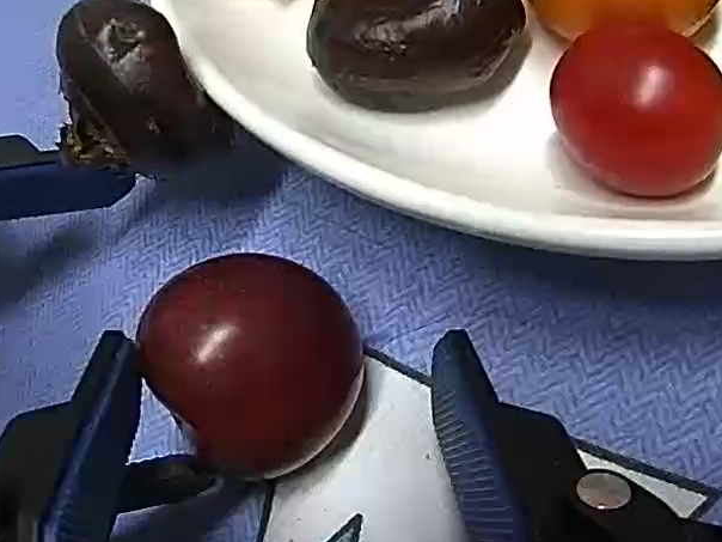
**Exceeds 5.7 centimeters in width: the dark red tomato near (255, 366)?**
Nope

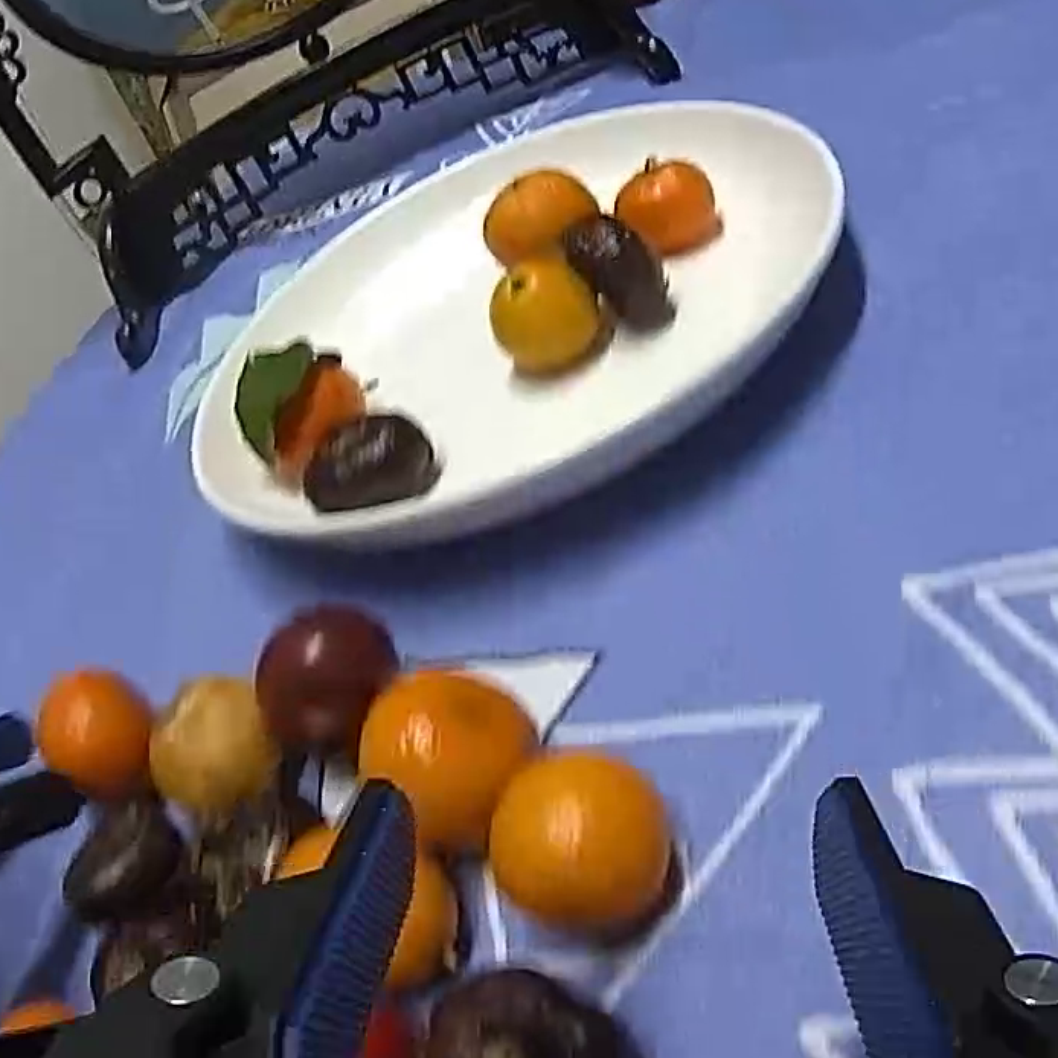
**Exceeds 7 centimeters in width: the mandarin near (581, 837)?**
Nope

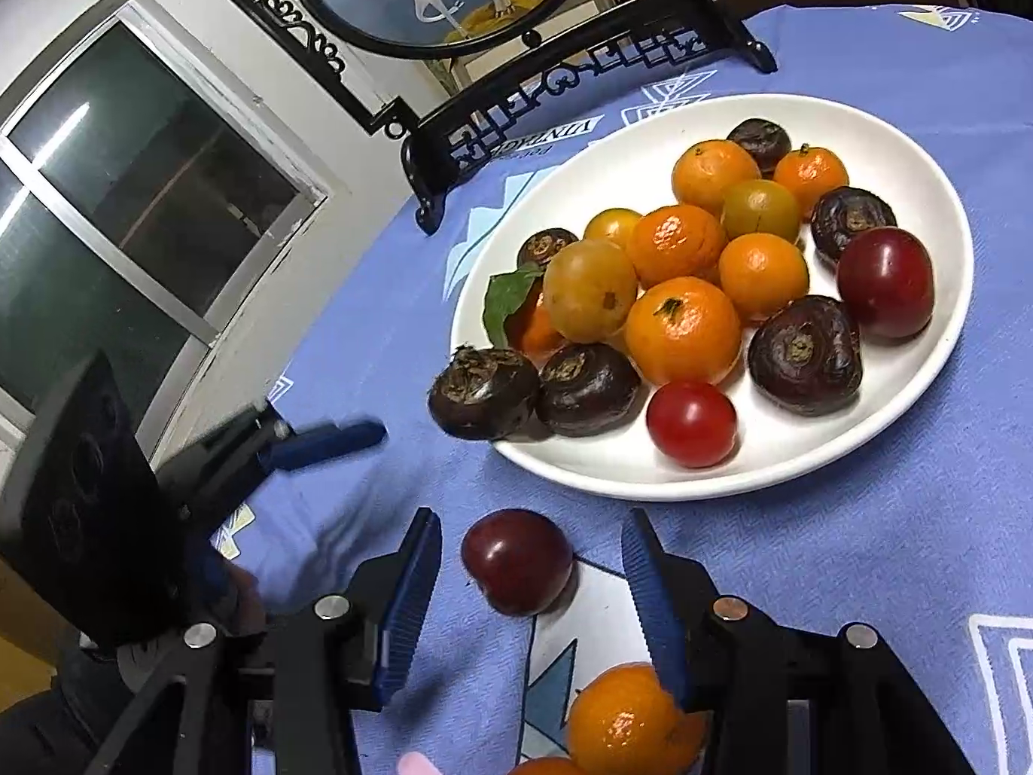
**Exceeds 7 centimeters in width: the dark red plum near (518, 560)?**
Nope

